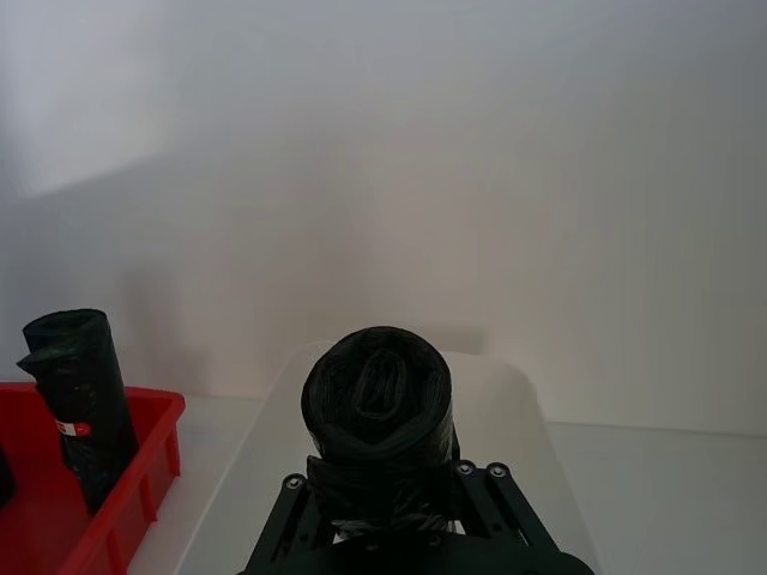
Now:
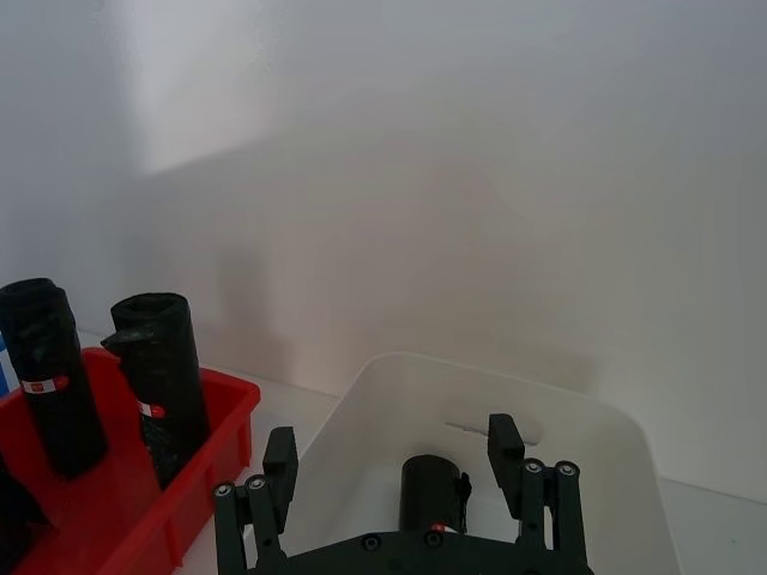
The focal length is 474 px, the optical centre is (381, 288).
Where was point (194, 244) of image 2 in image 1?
[93, 265]
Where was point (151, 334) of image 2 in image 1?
[72, 350]
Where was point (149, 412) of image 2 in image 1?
[73, 431]
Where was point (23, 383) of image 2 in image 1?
out of view
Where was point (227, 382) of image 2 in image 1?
[148, 395]
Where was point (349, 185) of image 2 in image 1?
[252, 193]
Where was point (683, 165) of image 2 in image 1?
[533, 159]
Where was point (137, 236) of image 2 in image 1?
[23, 262]
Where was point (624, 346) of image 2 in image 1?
[507, 314]
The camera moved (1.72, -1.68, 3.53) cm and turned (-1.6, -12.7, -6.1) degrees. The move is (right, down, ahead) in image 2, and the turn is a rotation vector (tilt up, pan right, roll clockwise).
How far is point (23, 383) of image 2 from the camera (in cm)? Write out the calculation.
Same point in image 1: out of view, so can't triangulate
Estimated depth ≈ 33.7 cm
